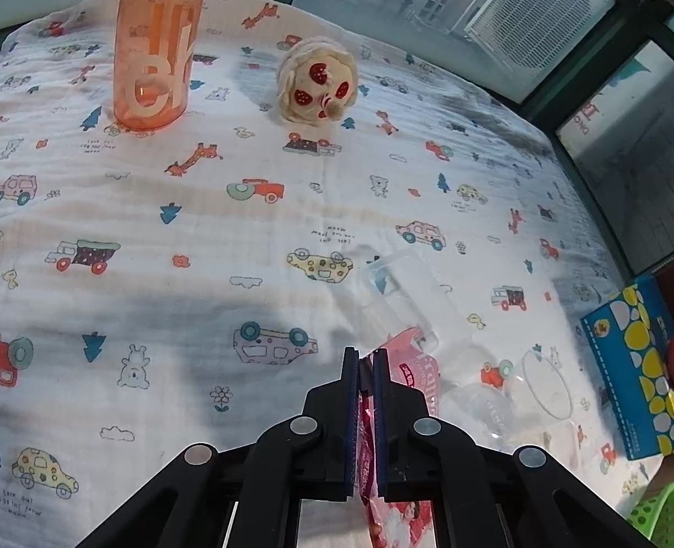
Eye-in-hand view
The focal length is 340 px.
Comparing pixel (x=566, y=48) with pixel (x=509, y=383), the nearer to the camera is pixel (x=509, y=383).
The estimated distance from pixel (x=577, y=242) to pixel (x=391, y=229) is 372mm.
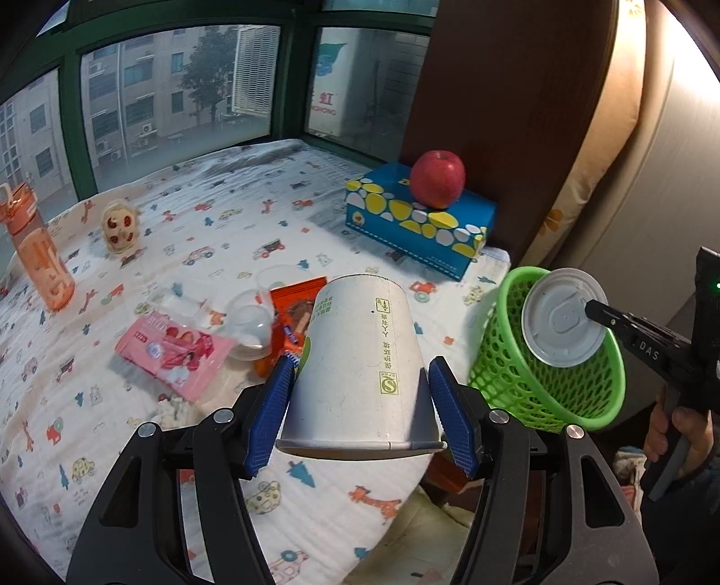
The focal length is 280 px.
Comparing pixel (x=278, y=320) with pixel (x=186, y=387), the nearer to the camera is pixel (x=186, y=387).
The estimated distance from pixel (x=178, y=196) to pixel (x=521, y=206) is 687mm.
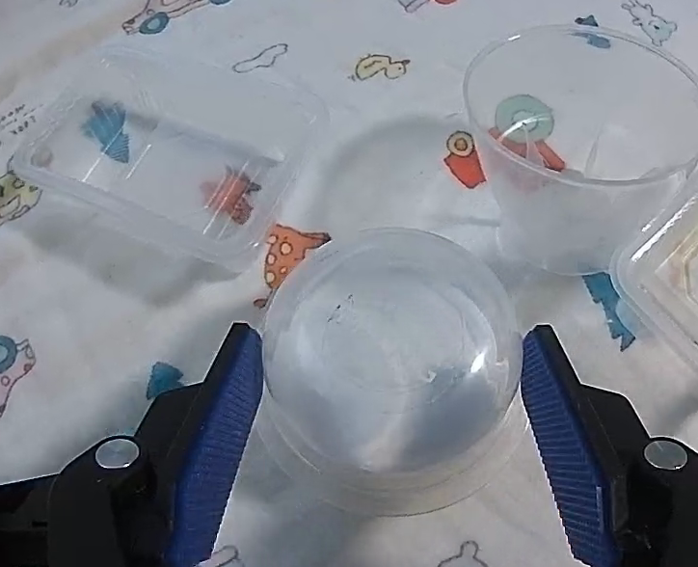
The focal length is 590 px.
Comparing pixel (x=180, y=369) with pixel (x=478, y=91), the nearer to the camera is pixel (x=180, y=369).
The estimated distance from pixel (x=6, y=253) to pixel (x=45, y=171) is 33mm.
